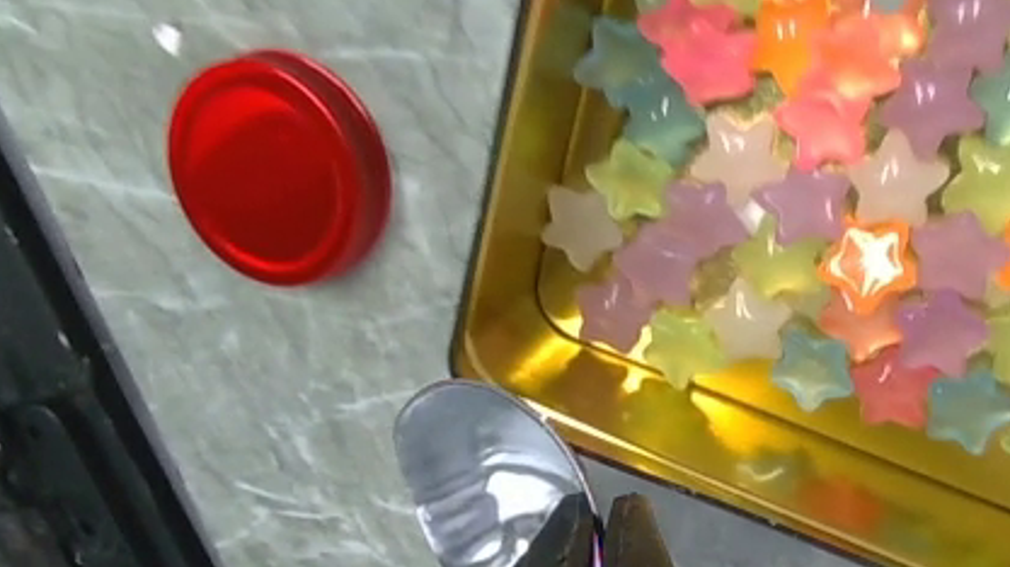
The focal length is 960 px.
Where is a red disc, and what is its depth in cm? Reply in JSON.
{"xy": [274, 153], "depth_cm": 25.5}
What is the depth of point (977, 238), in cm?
20.9
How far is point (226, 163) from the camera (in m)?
0.26
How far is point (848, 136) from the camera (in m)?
0.21
